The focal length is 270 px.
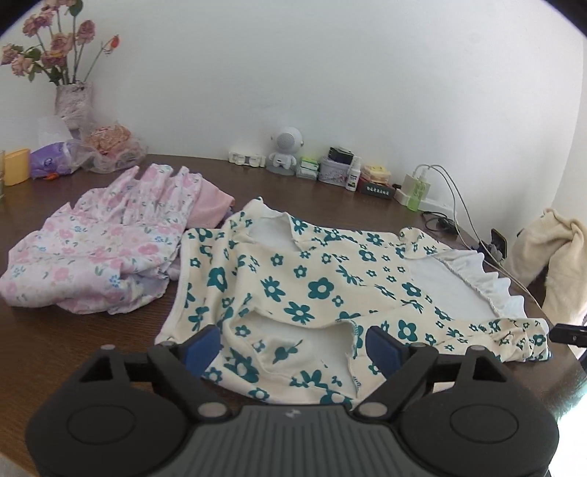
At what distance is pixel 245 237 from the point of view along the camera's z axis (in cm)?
34.5

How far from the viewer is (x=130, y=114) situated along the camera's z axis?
0.62 metres

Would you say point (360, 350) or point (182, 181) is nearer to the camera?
point (360, 350)

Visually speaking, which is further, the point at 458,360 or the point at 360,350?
the point at 360,350

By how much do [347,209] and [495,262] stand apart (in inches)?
15.19

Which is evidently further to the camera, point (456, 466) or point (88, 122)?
point (88, 122)

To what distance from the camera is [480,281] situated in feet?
1.33

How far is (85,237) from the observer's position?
0.24 meters

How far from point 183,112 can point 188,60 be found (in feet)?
0.53

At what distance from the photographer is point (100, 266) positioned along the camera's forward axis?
0.17m

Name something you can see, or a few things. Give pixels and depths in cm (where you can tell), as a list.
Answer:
- pink floral garment (99, 250): 23.4 cm
- cream garment (550, 250)

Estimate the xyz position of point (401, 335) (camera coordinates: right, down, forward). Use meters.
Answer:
(0.107, 0.069, 0.251)

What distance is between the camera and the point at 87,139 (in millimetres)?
482

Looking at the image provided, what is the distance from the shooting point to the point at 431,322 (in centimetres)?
27.8

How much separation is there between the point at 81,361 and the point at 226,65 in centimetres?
75.9

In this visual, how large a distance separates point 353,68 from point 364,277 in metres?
0.64

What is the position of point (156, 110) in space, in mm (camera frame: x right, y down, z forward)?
(-401, -452, 629)

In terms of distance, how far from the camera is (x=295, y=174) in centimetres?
72.3
